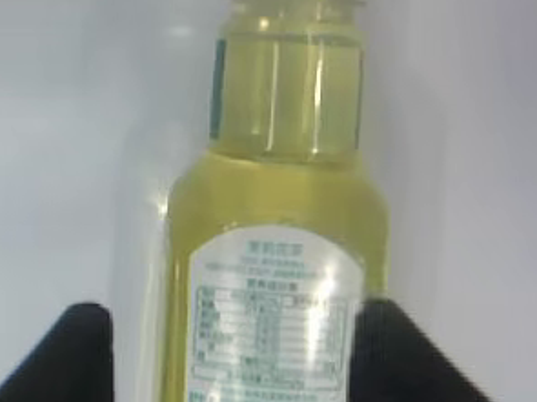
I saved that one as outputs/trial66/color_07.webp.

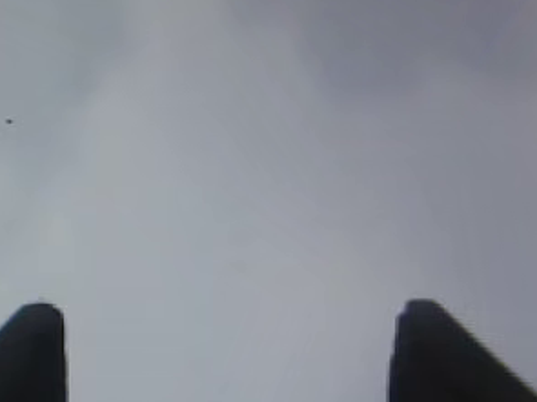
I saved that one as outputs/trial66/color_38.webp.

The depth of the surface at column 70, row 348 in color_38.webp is 23.9 cm.
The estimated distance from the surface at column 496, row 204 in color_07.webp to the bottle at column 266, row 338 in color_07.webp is 9.7 cm.
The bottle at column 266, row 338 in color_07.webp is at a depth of 22.6 cm.
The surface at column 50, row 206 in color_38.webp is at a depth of 23.2 cm.
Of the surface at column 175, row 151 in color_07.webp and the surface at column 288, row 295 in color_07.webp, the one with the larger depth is the surface at column 175, row 151 in color_07.webp.
